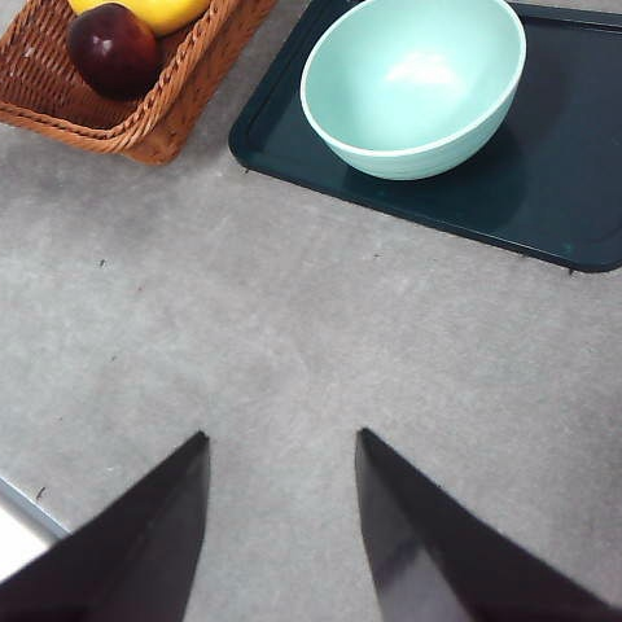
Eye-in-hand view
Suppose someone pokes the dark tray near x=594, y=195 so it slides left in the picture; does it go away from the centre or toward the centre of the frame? toward the centre
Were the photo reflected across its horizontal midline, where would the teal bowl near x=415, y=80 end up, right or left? right
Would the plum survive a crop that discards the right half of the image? yes
